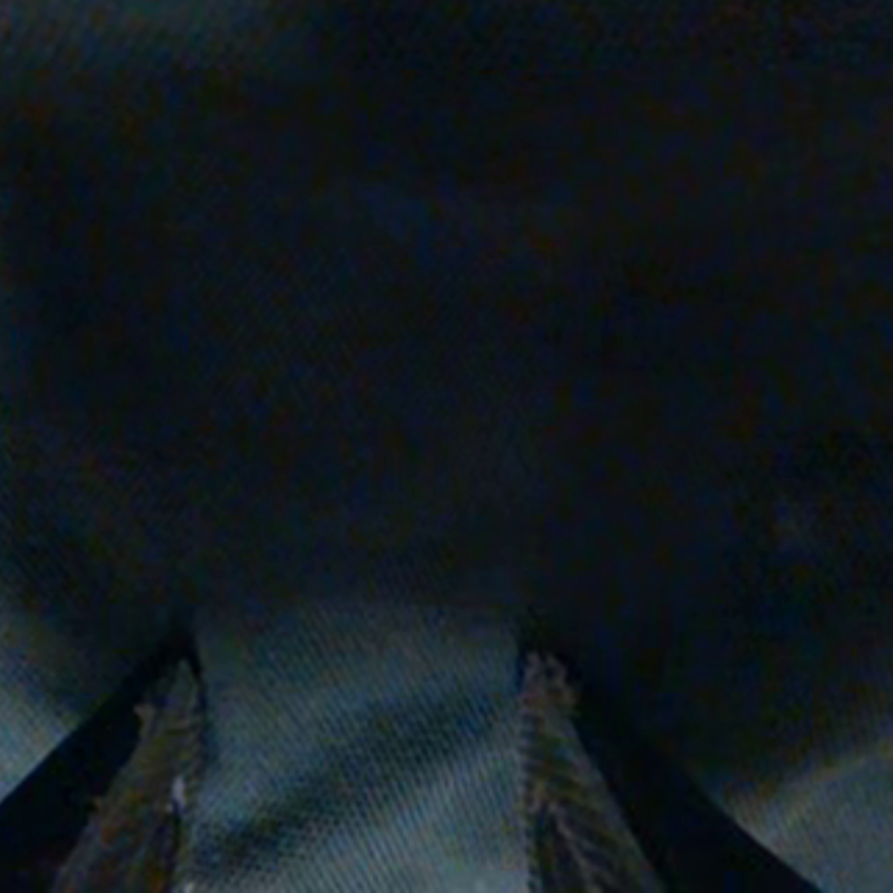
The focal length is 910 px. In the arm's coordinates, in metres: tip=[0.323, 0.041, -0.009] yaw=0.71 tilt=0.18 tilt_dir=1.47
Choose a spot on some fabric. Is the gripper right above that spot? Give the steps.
Fabric: at (326, 276)
Where the gripper would land: (348, 672)
Offset right in the image ≈ -0.002 m
Offset up in the image ≈ 0.045 m
Image right, in the arm's axes = (cos(yaw), sin(yaw)) = (cos(0.71), sin(0.71)) = (0.758, 0.652)
Image up, in the arm's axes = (-sin(yaw), cos(yaw)) = (-0.652, 0.758)
Move = offset right × image right + offset up × image up = -0.002 × (0.758, 0.652) + 0.045 × (-0.652, 0.758) = (-0.031, 0.033) m
New position = tip + move = (0.323, 0.041) + (-0.031, 0.033) = (0.292, 0.074) m
Distance to move = √((-0.031)² + 0.033²) = 0.045 m
Lined up (within 0.02 m)? 0.045 ≥ 0.02, so no
